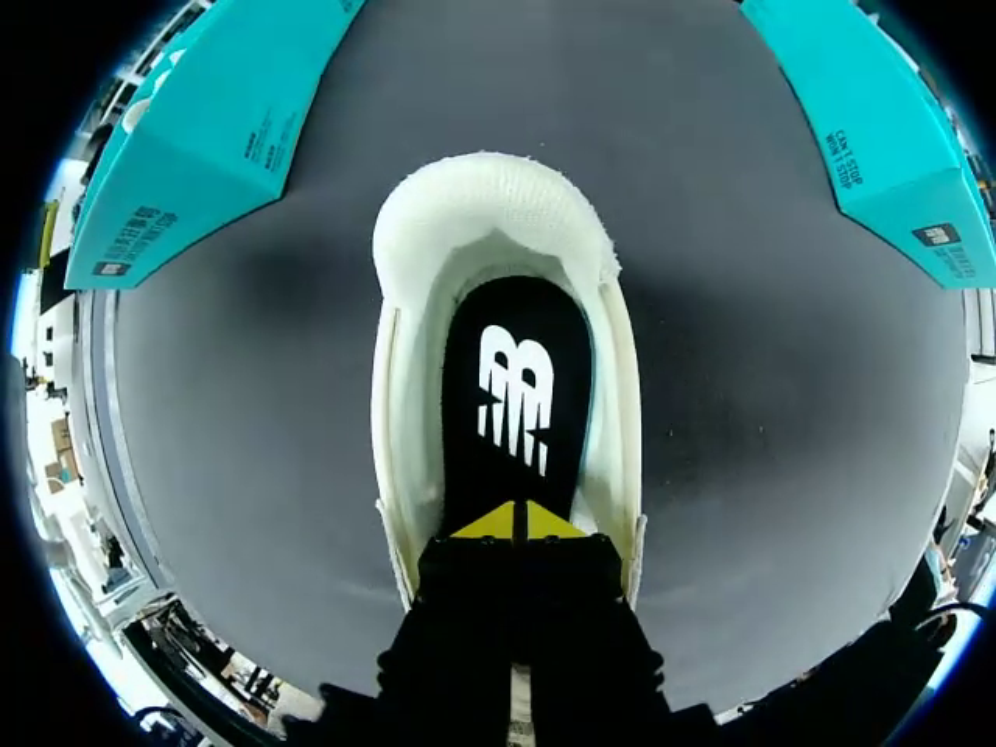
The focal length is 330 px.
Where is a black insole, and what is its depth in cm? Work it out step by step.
Position in the image: (517, 366)
Opposite edges: (442, 405), (588, 407)
Apparent span = √((588 - 442)² + (407 - 405)²) = 146 px
Real span ≈ 5.8 cm
Distance = focal length · real span / apparent span = 330 · 5.8 / 146 = 13.1 cm
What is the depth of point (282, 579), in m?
0.201
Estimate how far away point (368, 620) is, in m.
0.199
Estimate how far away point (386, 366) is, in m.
0.084
